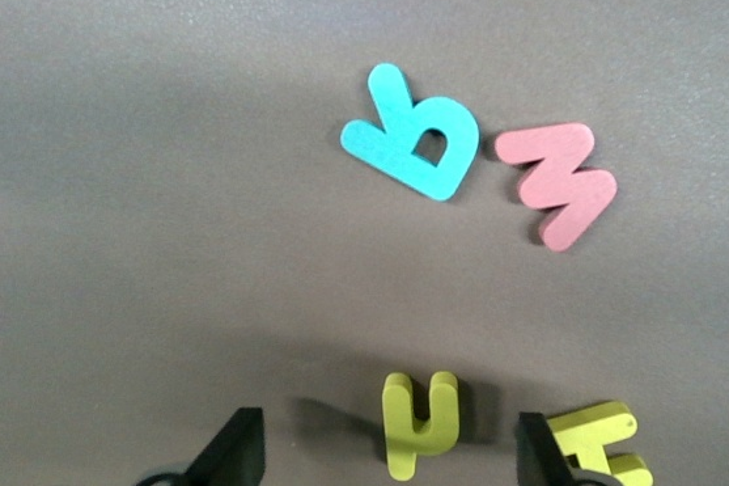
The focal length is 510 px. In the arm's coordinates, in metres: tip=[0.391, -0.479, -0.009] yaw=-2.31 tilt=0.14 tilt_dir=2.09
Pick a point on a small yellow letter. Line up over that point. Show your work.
Small yellow letter: at (419, 423)
Where the gripper would land: (391, 442)
Error right in the picture ≈ 0.010 m
Error up in the picture ≈ 0.007 m
Picture right, in the arm's axes = (cos(yaw), sin(yaw)) = (cos(-2.31), sin(-2.31)) = (-0.674, -0.739)
Picture up, in the arm's axes = (-sin(yaw), cos(yaw)) = (0.739, -0.674)
Move = error right · picture right + error up · picture up = 0.010 · (-0.674, -0.739) + 0.007 · (0.739, -0.674) = (-0.002, -0.012) m
Target = tip + move = (0.391, -0.479) + (-0.002, -0.012) = (0.389, -0.491) m
Distance to move = √((-0.002)² + (-0.012)²) = 0.012 m
Lined up before moving (within 0.02 m)? 0.012 < 0.02, so yes
